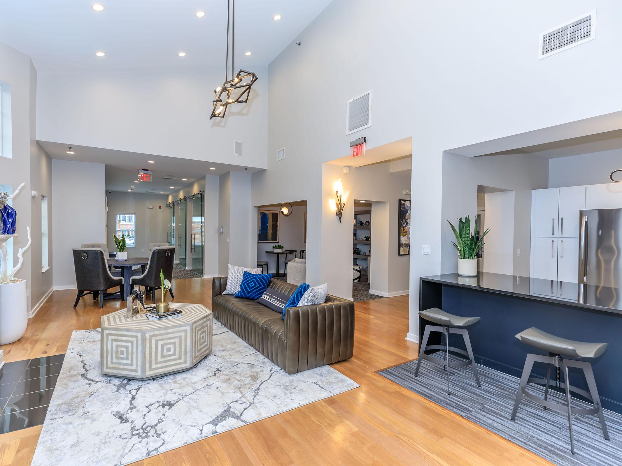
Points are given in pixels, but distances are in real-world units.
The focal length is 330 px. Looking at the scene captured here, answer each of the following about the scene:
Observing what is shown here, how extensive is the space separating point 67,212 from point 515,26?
8.26 meters

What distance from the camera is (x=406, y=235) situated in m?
7.09

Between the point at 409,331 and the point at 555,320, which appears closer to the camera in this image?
the point at 555,320

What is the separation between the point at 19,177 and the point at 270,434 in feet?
16.9

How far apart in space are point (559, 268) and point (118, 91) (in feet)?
26.2

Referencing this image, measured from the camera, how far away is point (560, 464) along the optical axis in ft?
6.79

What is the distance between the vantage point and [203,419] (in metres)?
2.36

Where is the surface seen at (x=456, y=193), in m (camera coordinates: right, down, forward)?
(1.77, -0.49, 4.13)

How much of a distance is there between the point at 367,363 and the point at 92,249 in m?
4.73

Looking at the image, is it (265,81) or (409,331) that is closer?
(409,331)

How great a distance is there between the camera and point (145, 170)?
322 inches

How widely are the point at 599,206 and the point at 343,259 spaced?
3.78 metres

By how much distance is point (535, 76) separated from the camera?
3128mm

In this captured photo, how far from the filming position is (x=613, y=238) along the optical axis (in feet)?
14.1

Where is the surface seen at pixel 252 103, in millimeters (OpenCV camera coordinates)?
(-1343, -2945, 7417)

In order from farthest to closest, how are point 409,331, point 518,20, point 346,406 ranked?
point 409,331
point 518,20
point 346,406

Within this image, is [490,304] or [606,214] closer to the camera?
[490,304]

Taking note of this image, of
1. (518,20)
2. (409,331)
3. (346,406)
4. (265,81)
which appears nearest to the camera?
(346,406)

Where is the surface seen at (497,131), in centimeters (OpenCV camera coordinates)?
(188, -103, 343)

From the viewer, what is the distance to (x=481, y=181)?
4.49 meters

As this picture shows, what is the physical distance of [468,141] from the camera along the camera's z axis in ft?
12.1

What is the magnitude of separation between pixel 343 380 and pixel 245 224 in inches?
233

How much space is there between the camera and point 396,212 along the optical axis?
700cm
